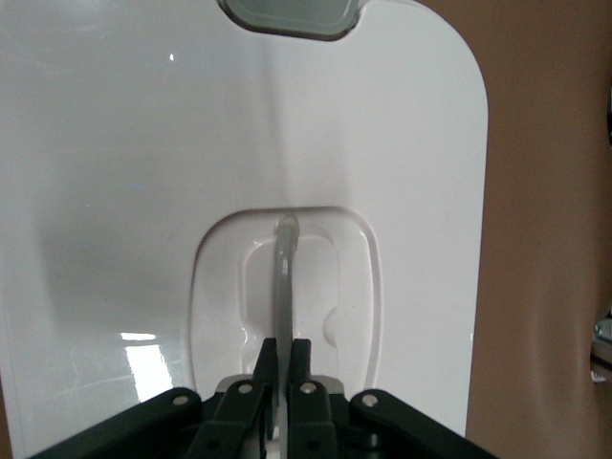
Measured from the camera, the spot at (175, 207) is 19.0 cm away.
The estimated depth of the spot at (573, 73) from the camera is 43.0 cm.
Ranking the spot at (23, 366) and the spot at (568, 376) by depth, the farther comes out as the spot at (568, 376).
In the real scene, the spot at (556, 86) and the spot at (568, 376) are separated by 35.8 cm, point to point.
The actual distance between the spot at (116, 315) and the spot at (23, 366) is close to 4.3 cm.
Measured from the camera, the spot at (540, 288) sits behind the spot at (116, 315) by 26.3 cm.
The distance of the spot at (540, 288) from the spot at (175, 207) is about 44.7 cm.
